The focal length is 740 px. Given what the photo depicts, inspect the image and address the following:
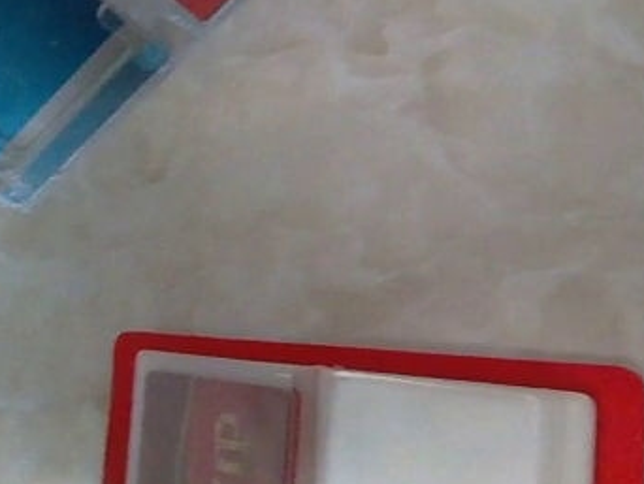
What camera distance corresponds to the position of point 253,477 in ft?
0.664

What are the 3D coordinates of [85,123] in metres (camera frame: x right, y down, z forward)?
(-0.079, -0.040, 0.262)

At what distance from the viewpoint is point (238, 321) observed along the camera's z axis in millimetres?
223

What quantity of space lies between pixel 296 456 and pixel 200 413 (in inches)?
1.41

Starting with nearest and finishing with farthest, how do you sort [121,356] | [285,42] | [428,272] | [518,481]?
[518,481] < [428,272] < [285,42] < [121,356]

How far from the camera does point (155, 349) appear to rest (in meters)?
0.239

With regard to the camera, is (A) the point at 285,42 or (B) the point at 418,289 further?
(A) the point at 285,42

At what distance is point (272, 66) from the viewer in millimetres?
227

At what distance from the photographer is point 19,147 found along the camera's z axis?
0.869ft

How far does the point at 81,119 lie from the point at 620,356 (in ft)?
0.625

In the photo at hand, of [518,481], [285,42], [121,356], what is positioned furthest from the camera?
[121,356]

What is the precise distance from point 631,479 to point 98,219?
0.189 m

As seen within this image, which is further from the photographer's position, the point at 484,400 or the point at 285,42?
the point at 285,42

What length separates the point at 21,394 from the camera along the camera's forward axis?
0.274 metres

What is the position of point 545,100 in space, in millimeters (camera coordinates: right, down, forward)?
(55, -35, 178)

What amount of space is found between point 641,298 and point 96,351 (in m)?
0.176

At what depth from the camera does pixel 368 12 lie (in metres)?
0.210

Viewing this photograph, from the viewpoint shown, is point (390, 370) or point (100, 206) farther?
point (100, 206)

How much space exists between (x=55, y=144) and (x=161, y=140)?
43 millimetres

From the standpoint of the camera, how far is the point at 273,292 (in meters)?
0.217

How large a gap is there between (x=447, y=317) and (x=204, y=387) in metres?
0.077

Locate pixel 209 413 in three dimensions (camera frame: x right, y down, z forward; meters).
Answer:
(-0.032, 0.049, 0.215)

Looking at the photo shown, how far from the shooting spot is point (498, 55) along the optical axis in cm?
18.6
